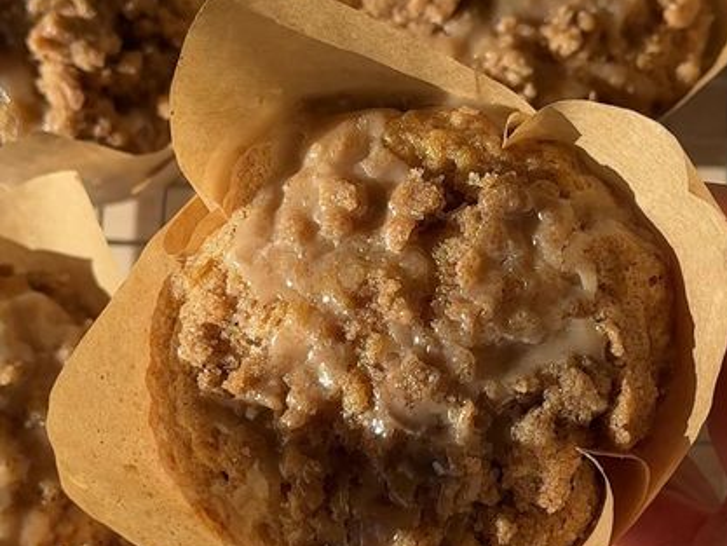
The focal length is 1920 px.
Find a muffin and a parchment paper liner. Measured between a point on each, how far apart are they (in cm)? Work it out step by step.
Muffin: at (408, 360), depth ≈ 26.7 cm
Parchment paper liner: at (363, 75), depth ≈ 28.4 cm
Offset in the image plane ≈ 4.2 cm
Depth offset = 28.4 − 26.7 = 1.7 cm
Total distance = √(offset in the image plane² + depth offset²) = √(4.2² + 1.7²) = 4.5 cm
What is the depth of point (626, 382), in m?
0.273
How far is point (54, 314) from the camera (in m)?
0.332
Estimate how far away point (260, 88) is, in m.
0.284
